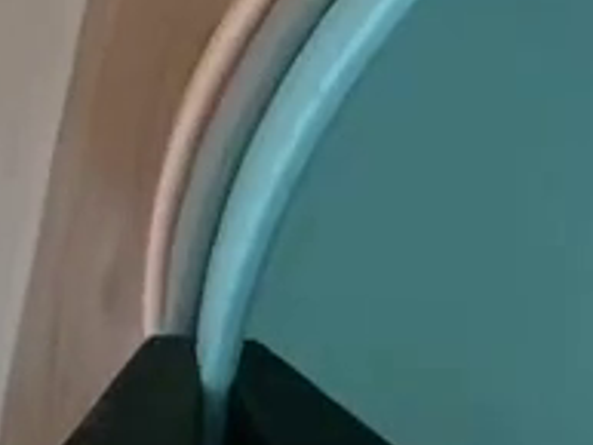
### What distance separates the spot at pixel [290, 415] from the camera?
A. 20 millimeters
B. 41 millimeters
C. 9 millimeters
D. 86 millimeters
D

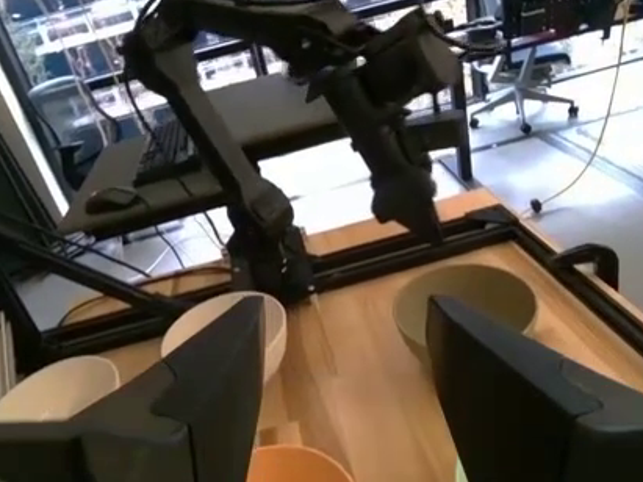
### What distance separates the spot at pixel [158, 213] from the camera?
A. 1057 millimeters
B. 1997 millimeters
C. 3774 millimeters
A

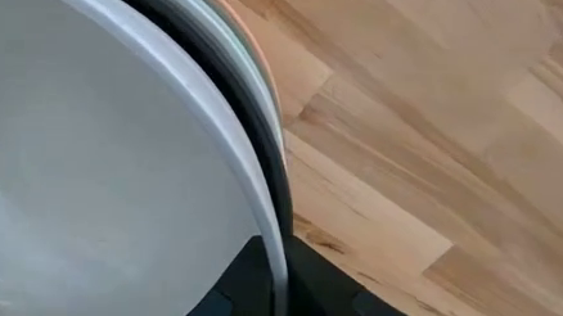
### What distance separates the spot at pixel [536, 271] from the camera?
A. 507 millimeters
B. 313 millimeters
B

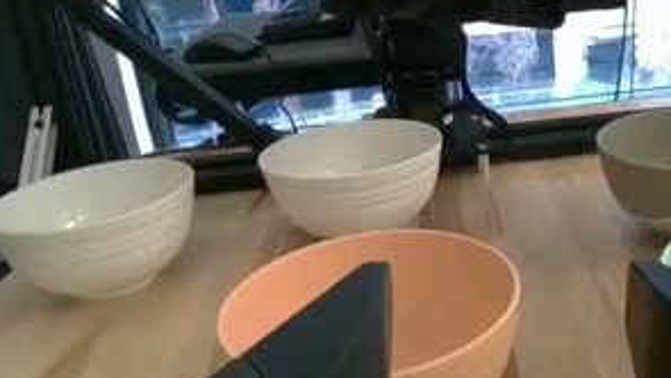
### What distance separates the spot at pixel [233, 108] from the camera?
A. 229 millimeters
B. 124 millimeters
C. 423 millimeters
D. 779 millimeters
D

